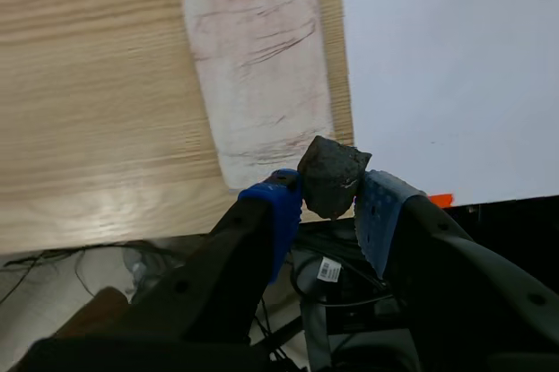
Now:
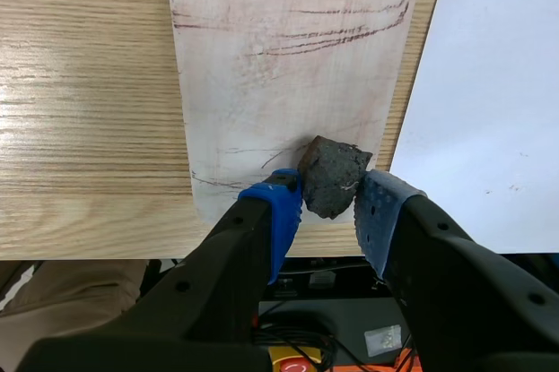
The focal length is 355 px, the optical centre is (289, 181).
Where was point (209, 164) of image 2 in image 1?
[226, 141]
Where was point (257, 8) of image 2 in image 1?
[234, 42]
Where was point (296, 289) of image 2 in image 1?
[363, 321]
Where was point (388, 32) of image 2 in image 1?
[309, 38]
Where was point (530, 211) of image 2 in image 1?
[492, 157]
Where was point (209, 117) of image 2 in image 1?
[221, 110]
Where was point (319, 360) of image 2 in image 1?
out of view
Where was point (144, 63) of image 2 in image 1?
[186, 90]
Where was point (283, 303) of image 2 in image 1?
[352, 336]
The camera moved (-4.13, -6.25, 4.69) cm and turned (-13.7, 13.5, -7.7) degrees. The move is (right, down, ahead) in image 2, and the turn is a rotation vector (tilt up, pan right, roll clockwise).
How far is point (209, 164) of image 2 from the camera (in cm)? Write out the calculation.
Match in image 1: (226, 141)
Lens distortion: small
Without the rotation = (226, 141) rotated by (13.7, -13.5, 7.7) degrees = (140, 28)
Parallax in y = 28 - 164 = -136 px
Pixels from centre = 28 - 181 = -153 px
Depth = (focal length * move down - pixels from centre * move ahead) / parallax = (355 * (-6.25) - (-153) * 4.69) / (-136) = (-2218.75 - (-717.57)) / (-136) = -1501.18 / (-136) = 11.0 cm
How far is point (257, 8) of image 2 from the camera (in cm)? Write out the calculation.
Match in image 1: (234, 42)
Lens distortion: small
Without the rotation = (234, 42) rotated by (13.7, -13.5, 7.7) degrees = (159, -97)
Parallax in y = -97 - 8 = -105 px
Pixels from centre = -97 - 181 = -278 px
Depth = (focal length * move down - pixels from centre * move ahead) / parallax = (355 * (-6.25) - (-278) * 4.69) / (-105) = (-2218.75 - (-1303.82)) / (-105) = -914.93 / (-105) = 8.7 cm
